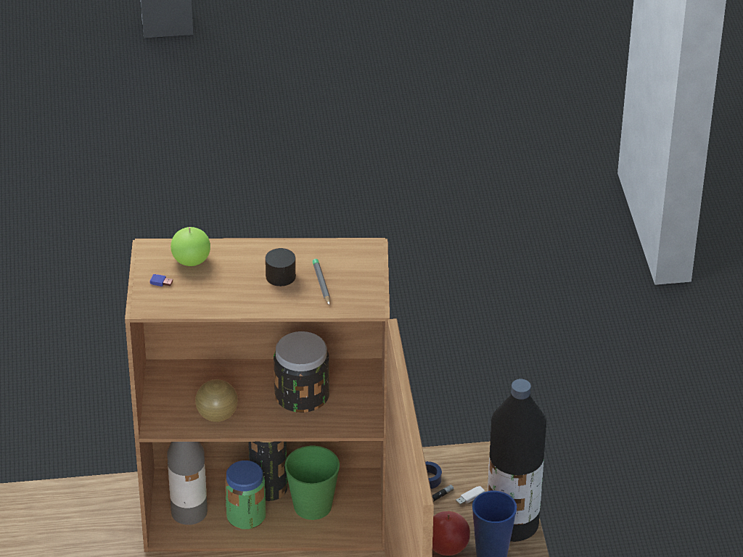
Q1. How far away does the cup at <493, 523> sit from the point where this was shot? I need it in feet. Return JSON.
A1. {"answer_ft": 12.4}

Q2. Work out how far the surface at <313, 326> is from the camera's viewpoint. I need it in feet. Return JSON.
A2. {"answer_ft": 12.5}

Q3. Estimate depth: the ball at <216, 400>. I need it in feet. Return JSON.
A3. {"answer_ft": 12.1}

